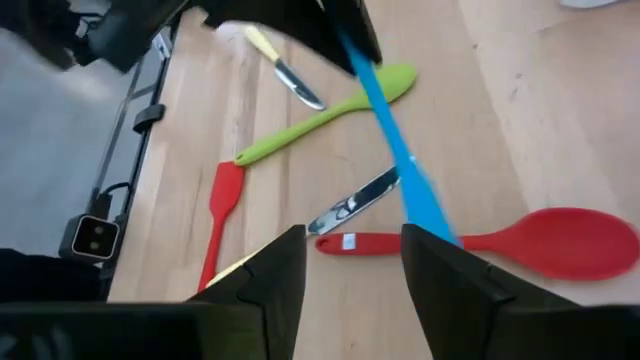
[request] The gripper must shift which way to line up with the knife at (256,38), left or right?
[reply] Left.
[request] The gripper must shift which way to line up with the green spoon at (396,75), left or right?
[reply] Right.
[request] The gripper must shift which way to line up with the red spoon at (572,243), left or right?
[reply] Right.
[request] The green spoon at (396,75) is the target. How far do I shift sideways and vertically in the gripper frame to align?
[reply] 0.060 m right, 0.044 m up.
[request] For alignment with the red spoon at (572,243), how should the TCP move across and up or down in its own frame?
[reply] 0.136 m right, 0.043 m down.
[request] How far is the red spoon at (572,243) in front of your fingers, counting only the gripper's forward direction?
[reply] 0.068 m.
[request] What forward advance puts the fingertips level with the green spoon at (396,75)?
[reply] 0.225 m.
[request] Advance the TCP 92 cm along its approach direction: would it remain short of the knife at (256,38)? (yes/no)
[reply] No.
